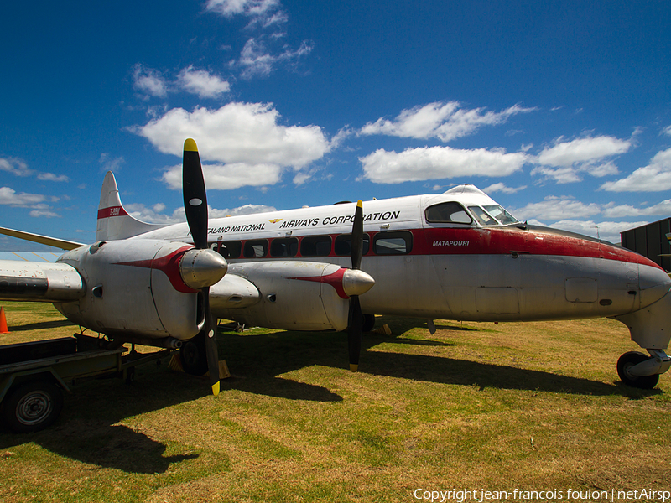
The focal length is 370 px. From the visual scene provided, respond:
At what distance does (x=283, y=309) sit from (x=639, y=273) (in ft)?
19.2

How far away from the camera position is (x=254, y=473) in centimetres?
368

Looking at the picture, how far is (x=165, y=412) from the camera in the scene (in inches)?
205

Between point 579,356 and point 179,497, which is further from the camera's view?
point 579,356

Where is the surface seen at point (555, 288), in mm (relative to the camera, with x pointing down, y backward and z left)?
(625, -6385, -3665)

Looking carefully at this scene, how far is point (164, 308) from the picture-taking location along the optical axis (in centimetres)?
490

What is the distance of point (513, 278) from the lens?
6.60m

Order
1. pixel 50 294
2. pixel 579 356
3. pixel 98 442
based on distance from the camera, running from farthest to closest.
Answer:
1. pixel 579 356
2. pixel 50 294
3. pixel 98 442

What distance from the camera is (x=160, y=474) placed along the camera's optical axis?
11.9ft

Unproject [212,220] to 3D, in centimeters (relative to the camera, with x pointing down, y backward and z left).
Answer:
(-90, -1100, 366)

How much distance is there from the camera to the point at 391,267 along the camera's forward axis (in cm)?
766

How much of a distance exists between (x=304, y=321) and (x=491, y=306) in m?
3.33

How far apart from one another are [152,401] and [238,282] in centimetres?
239

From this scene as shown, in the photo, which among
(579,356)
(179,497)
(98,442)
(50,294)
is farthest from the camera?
(579,356)

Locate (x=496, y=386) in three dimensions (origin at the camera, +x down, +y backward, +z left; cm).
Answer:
(225, -631, -267)

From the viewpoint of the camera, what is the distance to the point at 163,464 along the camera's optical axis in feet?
12.5

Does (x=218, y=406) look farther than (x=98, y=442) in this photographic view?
Yes

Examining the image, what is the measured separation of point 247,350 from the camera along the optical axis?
9.05 m

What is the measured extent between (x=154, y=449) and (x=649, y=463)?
17.2ft

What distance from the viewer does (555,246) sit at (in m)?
6.47

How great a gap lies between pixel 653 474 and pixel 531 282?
10.5 feet

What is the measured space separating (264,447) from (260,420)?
77cm
